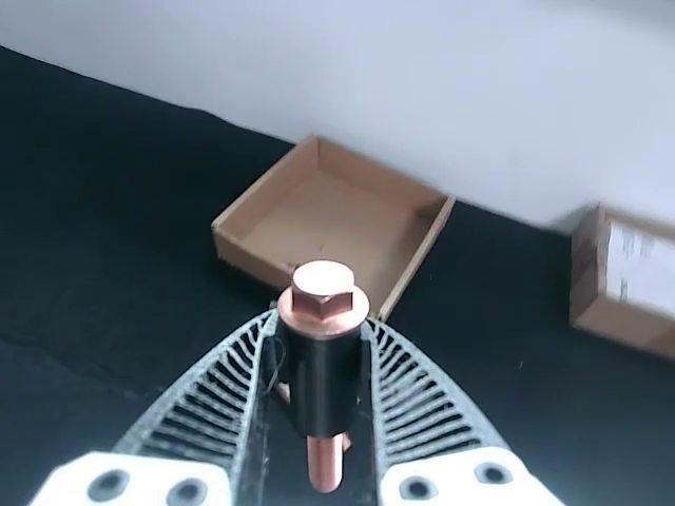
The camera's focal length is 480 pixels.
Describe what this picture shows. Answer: A gripper with ribbed fingers holds a bolt-like part over a dark surface, with an open box and another box near a pale wall.
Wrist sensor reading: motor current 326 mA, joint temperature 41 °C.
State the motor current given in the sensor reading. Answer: The motor current is 326 mA.
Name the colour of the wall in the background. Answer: The wall is a pale greyish white.
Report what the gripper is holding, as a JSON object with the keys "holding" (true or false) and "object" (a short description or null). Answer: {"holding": true, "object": "copper-coloured bolt-like part with a hex head and a black sleeve"}
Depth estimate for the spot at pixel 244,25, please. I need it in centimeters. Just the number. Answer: 45
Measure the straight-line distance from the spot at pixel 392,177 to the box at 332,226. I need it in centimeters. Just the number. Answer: 8
